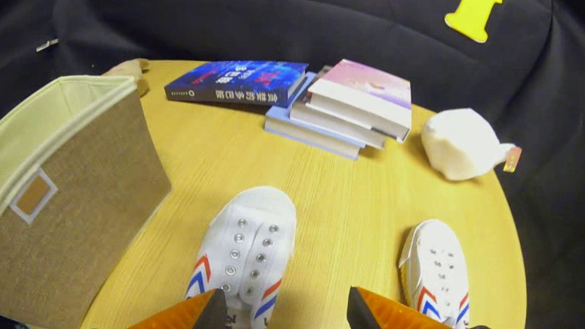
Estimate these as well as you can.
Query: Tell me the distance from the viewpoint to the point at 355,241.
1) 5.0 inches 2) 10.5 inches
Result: 2)
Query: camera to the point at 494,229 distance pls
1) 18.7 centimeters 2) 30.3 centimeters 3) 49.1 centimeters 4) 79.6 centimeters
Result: 2)
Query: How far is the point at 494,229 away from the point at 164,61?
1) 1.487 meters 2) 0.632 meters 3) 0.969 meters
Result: 3)
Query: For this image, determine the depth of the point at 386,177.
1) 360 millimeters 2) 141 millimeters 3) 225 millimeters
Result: 1)
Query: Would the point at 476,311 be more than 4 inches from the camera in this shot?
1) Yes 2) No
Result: 1)
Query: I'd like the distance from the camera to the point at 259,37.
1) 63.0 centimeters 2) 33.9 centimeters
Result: 1)
